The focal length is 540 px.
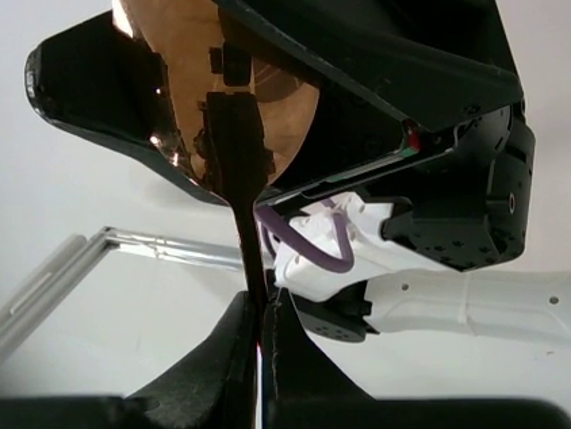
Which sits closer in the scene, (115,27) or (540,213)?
(115,27)

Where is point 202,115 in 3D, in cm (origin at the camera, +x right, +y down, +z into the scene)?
(-1.9, -2.2, 12.0)

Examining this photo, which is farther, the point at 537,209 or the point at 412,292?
the point at 537,209

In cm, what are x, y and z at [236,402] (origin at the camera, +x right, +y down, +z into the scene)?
(-0.7, 2.7, 7.7)

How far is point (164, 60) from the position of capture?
115mm

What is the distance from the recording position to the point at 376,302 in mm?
481

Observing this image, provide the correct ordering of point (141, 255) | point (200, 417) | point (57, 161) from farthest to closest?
point (141, 255) > point (57, 161) > point (200, 417)

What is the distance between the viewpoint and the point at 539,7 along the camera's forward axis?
1.892 ft

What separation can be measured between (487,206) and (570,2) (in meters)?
0.42

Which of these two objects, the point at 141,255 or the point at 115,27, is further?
the point at 141,255

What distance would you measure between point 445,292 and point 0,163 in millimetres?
1119

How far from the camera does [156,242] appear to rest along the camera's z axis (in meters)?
1.34

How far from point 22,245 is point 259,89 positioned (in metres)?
1.49

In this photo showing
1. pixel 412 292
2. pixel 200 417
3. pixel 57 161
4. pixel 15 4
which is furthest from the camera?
pixel 57 161

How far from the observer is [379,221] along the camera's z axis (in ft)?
1.04

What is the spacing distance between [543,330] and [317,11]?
0.39 metres

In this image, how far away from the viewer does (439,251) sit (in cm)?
29.2

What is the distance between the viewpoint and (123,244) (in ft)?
4.59

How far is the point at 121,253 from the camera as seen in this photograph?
1.47 m

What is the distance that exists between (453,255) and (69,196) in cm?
111.1

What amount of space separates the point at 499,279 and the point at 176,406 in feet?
1.39

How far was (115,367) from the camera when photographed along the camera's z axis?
189.4 cm

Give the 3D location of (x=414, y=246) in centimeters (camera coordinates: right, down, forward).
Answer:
(7.2, 1.8, 29.9)
